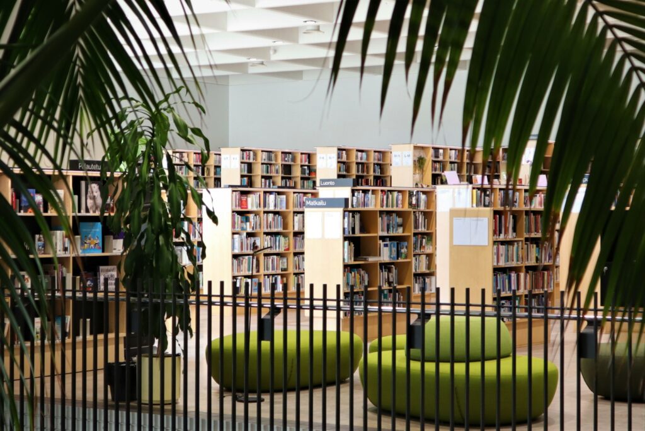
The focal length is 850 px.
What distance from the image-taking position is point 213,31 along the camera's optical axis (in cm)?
1709

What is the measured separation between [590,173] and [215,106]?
81.7 ft

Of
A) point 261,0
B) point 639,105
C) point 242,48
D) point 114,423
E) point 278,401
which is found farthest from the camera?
point 242,48

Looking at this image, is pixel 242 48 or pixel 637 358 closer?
pixel 637 358

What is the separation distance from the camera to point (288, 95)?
81.3 ft

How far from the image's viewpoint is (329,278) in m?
11.8

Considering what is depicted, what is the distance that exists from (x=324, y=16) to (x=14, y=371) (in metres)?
11.1

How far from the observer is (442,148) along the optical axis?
2091 cm

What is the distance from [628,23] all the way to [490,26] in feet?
0.44

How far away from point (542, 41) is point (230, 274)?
13217 mm

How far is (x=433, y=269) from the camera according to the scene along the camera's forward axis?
1445 centimetres

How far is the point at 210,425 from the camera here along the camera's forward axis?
16.3ft

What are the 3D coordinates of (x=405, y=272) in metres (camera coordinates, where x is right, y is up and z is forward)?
(1.29, -0.88, 13.29)

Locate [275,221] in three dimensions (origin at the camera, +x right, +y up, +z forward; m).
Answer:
(-0.83, -0.11, 15.03)

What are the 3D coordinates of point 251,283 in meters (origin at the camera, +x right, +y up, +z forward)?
(-1.21, -1.15, 14.59)

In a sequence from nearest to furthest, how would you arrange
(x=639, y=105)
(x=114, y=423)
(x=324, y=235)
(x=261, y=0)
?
(x=639, y=105), (x=114, y=423), (x=324, y=235), (x=261, y=0)

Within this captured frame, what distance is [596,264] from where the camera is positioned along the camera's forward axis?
0.84 meters

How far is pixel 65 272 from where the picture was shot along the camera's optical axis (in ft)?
26.8

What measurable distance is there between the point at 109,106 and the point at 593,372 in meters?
6.09

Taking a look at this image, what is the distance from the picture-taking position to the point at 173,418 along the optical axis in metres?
4.87

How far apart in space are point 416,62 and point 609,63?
68.8ft

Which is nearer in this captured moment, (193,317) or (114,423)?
(114,423)

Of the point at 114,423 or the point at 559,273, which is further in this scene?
the point at 559,273
